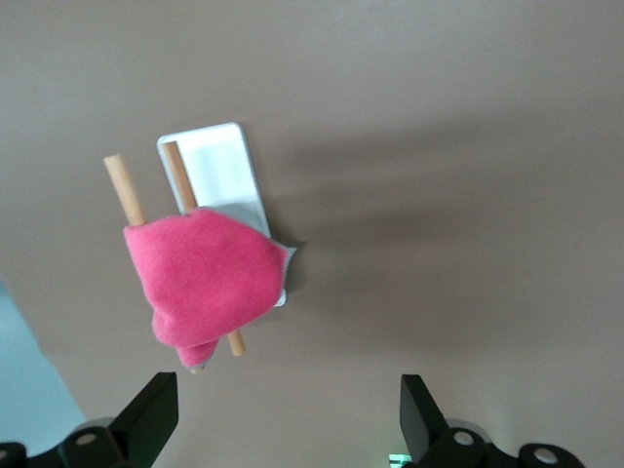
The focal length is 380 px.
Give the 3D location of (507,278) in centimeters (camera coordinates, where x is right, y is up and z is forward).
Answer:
(22.2, -4.6, 43.5)

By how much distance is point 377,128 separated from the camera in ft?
1.294

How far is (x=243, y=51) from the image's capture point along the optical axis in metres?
0.389

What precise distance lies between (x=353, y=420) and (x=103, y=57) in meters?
0.595

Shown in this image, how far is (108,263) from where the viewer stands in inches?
21.77

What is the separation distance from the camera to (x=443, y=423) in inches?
4.52

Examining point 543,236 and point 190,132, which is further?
point 190,132

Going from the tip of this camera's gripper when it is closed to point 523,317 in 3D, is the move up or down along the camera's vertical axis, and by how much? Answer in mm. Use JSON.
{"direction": "down", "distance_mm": 33}

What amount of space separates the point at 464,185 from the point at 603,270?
180 mm

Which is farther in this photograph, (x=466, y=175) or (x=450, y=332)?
(x=450, y=332)

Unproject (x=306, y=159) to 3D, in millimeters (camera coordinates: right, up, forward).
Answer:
(-9, 88, 425)

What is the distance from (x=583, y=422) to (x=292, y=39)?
596 millimetres

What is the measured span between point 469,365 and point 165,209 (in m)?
0.449

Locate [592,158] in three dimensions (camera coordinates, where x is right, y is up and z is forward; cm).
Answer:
(27.0, 7.8, 36.5)

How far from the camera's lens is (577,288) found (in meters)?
0.422

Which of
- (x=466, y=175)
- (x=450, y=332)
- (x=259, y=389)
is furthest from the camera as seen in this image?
(x=259, y=389)

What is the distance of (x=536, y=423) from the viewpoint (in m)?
0.515

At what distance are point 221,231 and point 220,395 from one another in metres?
0.375

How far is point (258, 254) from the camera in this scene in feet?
1.319

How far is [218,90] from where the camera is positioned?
0.412 m

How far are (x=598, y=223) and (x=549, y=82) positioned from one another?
157mm

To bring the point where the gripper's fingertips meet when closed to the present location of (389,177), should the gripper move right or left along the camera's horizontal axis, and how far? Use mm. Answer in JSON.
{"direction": "right", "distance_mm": 92}

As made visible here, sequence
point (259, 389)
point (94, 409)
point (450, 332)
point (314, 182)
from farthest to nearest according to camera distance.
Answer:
1. point (94, 409)
2. point (259, 389)
3. point (450, 332)
4. point (314, 182)

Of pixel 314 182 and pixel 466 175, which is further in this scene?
pixel 314 182

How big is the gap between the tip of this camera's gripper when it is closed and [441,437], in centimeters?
7.4

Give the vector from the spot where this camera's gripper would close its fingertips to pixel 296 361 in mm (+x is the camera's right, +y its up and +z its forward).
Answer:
(-17, -119, 392)

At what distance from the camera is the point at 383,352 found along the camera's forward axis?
51.6 cm
